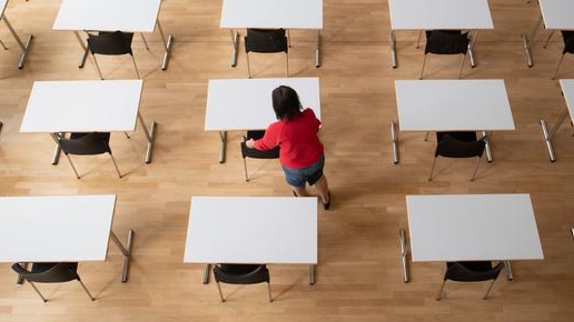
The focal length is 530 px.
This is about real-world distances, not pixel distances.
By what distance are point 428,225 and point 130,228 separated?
2.41 metres

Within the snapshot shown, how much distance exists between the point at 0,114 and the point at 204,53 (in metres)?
2.02

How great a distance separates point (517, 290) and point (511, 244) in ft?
2.39

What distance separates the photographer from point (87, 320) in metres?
4.03

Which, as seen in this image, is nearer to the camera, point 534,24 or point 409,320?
point 409,320

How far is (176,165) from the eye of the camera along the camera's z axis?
15.5ft

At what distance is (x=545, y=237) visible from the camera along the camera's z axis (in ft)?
14.1

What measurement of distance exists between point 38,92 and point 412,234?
125 inches

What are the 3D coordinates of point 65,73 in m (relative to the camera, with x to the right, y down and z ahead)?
(-2.22, -0.87, 5.27)

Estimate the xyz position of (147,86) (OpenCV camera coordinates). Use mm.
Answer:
(-1377, -742, 5197)

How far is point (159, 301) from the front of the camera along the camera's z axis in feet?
13.4

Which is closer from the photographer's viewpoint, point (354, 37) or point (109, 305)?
point (109, 305)

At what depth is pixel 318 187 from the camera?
4.19m

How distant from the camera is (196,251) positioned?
3.56m

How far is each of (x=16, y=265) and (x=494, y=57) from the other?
462 centimetres

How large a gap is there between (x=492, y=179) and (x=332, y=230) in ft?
4.87

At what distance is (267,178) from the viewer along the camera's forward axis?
4.63 meters

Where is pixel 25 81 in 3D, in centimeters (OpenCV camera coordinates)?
(-260, -79, 524)

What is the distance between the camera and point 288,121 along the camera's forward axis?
136 inches

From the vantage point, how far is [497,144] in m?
4.78

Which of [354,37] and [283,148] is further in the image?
[354,37]
